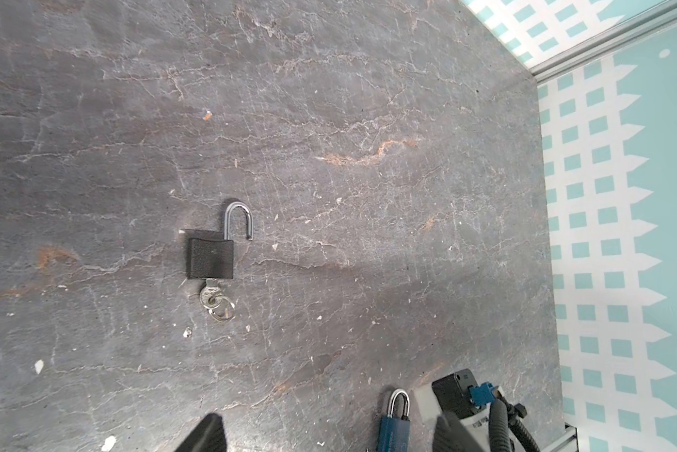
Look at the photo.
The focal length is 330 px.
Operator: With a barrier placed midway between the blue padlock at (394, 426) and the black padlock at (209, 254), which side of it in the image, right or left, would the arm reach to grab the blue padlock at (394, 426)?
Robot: right
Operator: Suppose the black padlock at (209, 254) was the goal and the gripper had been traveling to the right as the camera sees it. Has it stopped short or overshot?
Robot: overshot
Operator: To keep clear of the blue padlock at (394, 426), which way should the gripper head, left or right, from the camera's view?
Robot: left
